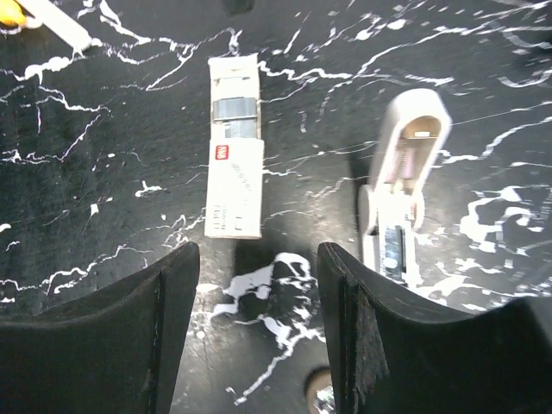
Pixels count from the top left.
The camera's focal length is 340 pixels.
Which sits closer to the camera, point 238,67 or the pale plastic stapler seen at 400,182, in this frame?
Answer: That would be the pale plastic stapler seen at 400,182.
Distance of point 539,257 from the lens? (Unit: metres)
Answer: It's 0.20 metres away.
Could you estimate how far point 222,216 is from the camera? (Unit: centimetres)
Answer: Maybe 18 centimetres.
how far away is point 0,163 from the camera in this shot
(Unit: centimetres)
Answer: Depth: 21 centimetres.
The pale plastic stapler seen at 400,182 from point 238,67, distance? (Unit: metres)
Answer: Close to 0.12 metres.
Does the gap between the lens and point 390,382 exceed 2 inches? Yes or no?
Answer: yes
